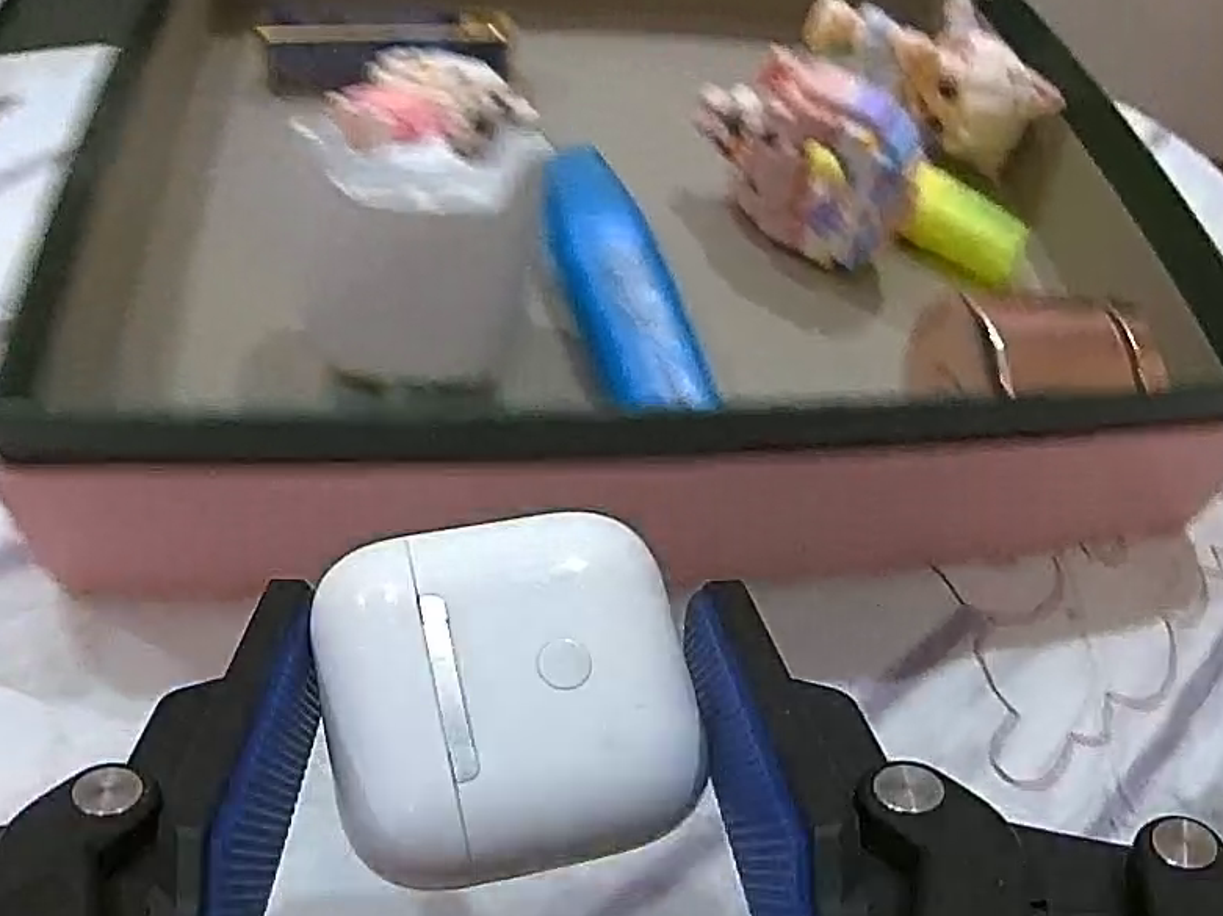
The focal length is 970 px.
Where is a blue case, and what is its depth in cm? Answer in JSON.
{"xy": [624, 284], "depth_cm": 22.8}
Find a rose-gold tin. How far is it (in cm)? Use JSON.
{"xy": [1039, 346], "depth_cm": 18.4}
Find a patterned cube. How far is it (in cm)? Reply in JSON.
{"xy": [819, 158], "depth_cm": 23.6}
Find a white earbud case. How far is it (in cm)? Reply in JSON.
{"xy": [514, 699], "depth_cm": 9.8}
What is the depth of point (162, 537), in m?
0.171
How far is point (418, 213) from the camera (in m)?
0.192
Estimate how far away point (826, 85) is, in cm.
23.0
